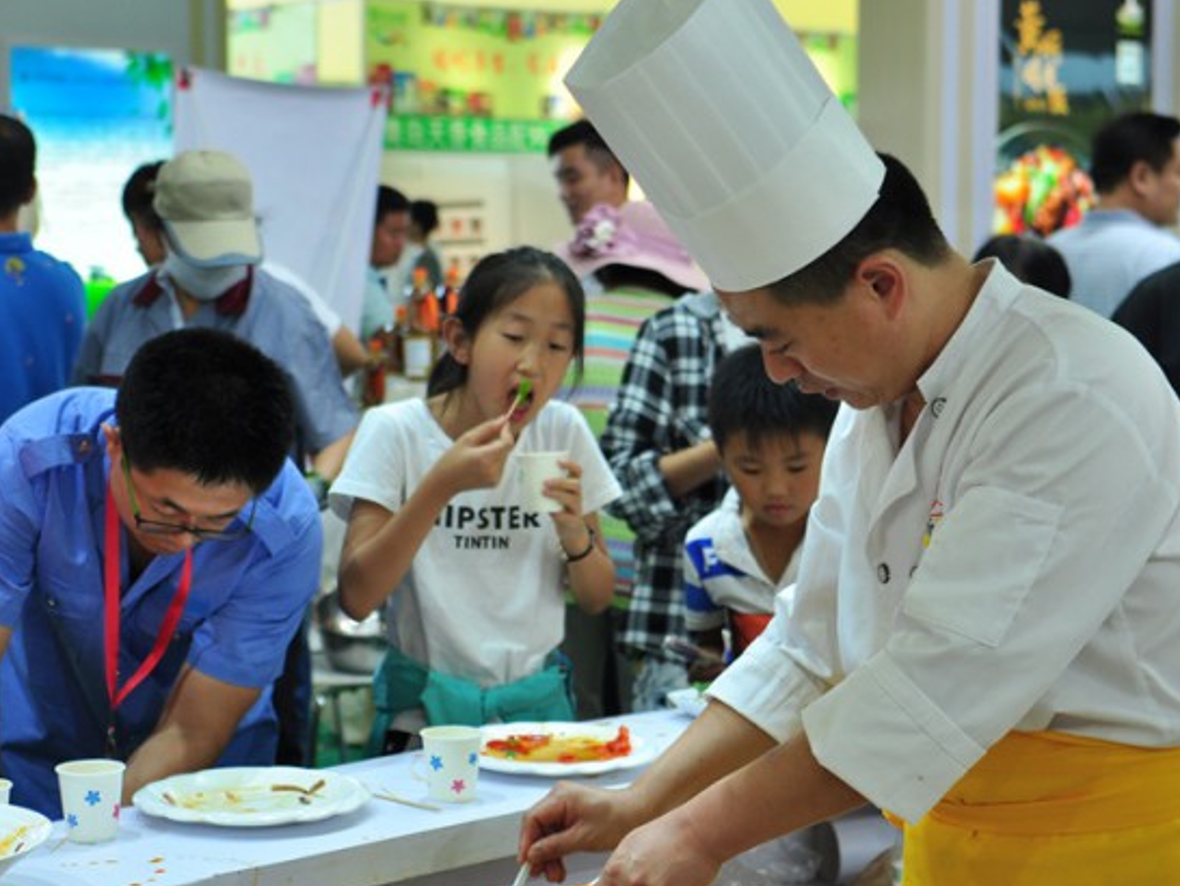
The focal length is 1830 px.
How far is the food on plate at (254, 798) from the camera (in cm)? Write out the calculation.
Endpoints: (163, 800), (322, 789)
Actual size ≈ 19.7 cm
Size in the image = √((322 - 163)² + (800 - 789)²) = 159 px
Depth = focal length × actual size / size in the image = 1830 × 19.7 / 159 = 226.7 cm
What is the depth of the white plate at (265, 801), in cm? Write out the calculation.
Endpoints: (133, 796), (369, 796)
Actual size ≈ 29.2 cm
Size in the image = 369 - 133 = 236 px
Depth = focal length × actual size / size in the image = 1830 × 29.2 / 236 = 226.4 cm
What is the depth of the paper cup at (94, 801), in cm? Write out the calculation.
Endpoints: (90, 759), (90, 844)
Actual size ≈ 9.8 cm
Size in the image = 844 - 759 = 85 px
Depth = focal length × actual size / size in the image = 1830 × 9.8 / 85 = 211.0 cm
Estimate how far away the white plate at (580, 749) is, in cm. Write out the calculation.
Endpoints: (479, 750), (661, 748)
Actual size ≈ 24.7 cm
Size in the image = √((661 - 479)² + (750 - 748)²) = 182 px
Depth = focal length × actual size / size in the image = 1830 × 24.7 / 182 = 248.4 cm
